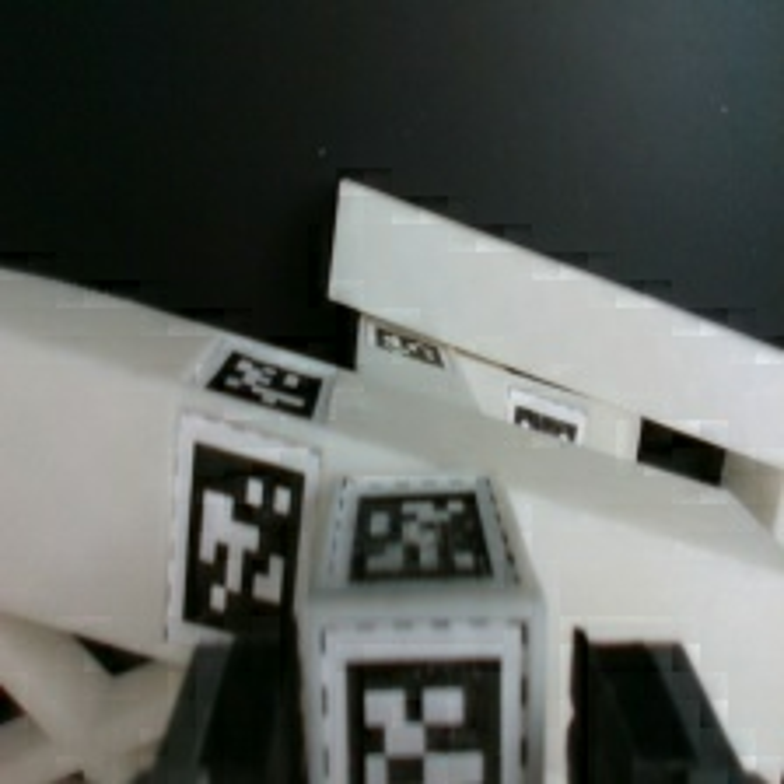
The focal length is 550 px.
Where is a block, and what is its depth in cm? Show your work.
Position in the image: (421, 656)
Opposite edges: (309, 630), (540, 630)
Size in the image = 540 - 309 = 231 px
Physical size: about 2.9 cm
Distance from the camera = focal length * physical size / size in the image = 550 * 2.9 / 231 = 6.9 cm
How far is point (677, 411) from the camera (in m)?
0.17
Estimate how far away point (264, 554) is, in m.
0.10
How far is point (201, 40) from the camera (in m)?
0.18
